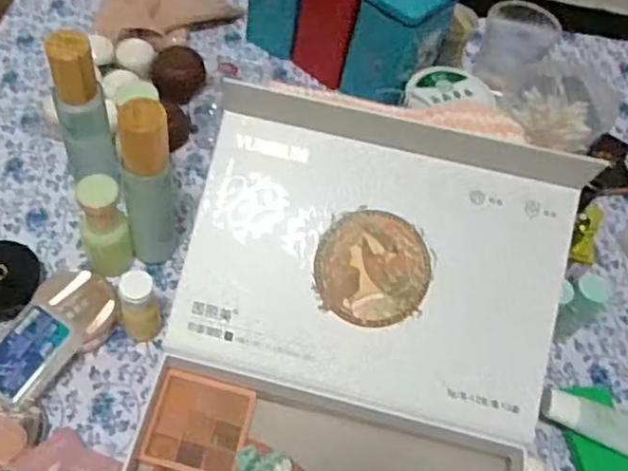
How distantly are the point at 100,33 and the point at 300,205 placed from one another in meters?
0.38

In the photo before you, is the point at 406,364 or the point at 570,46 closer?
the point at 406,364

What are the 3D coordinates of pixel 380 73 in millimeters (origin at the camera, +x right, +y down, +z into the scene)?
(65, -168, 693)

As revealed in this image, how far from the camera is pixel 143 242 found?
56.1 centimetres

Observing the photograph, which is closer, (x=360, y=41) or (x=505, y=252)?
(x=505, y=252)

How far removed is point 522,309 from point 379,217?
0.419ft

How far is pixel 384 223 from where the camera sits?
0.52m

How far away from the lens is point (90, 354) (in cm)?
52.8

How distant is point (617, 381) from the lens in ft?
1.98

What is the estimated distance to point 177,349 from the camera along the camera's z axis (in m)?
0.49

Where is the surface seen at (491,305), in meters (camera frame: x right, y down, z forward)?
(0.133, 0.054, 0.521)

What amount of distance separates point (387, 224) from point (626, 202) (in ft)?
1.10

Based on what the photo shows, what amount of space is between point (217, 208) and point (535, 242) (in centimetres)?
24.8

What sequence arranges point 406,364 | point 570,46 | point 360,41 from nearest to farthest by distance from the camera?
point 406,364
point 360,41
point 570,46

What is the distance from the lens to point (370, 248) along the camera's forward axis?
519 millimetres

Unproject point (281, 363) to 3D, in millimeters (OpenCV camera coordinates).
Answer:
(-28, 99, 501)

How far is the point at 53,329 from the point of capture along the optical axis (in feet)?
1.60

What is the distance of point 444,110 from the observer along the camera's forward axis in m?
0.59

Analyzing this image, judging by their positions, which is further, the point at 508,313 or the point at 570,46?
the point at 570,46

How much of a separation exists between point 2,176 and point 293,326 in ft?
1.11

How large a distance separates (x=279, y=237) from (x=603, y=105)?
0.47 meters

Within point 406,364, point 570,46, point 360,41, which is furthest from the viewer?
point 570,46

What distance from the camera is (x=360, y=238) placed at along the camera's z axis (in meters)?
0.52
